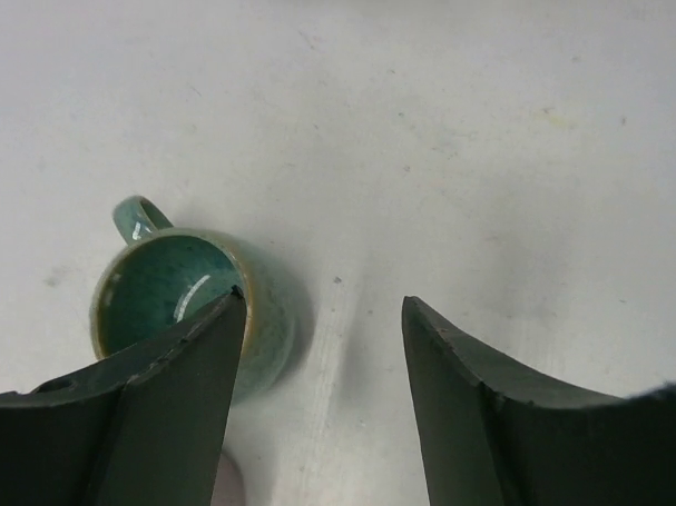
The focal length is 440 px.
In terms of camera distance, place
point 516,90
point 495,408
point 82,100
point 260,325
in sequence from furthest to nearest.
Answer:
point 82,100, point 516,90, point 260,325, point 495,408

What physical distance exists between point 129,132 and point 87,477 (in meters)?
0.350

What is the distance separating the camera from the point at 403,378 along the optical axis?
0.917 ft

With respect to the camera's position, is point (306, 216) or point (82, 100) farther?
point (82, 100)

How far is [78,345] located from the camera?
1.044 feet

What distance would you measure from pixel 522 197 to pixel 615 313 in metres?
0.092

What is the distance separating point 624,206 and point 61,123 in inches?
17.29

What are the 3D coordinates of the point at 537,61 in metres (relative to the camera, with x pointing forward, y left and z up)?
(0.318, -0.146, 0.140)

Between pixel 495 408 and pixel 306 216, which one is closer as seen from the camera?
pixel 495 408

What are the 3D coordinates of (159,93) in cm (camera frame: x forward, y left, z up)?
(36.1, 14.8, 13.2)

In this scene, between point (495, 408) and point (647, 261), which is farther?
point (647, 261)

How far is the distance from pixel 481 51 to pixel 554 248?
157 millimetres

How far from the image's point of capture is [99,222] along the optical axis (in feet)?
1.117

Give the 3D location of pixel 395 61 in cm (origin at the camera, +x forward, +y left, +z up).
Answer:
(33.5, -4.4, 14.7)

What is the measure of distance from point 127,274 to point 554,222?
0.875 ft

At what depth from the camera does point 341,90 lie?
13.24 inches

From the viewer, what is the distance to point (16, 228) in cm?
35.1

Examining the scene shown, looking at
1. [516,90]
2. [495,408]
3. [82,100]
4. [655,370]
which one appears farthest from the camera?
[82,100]

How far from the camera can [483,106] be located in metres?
0.316

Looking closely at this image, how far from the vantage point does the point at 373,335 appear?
0.947 feet

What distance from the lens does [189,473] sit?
0.098 m

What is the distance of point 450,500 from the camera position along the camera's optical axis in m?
0.087

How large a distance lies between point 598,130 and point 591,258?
9.1 centimetres
